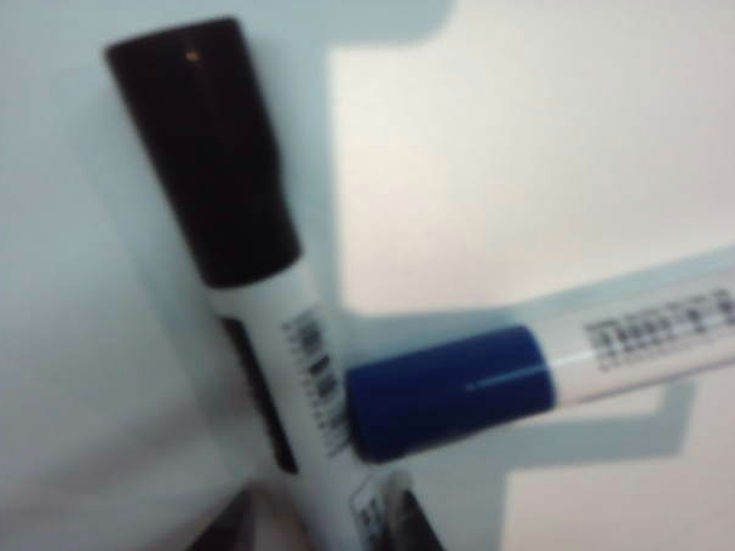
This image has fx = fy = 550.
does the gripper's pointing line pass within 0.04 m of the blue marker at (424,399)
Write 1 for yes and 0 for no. 1
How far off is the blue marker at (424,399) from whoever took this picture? 0.085 m
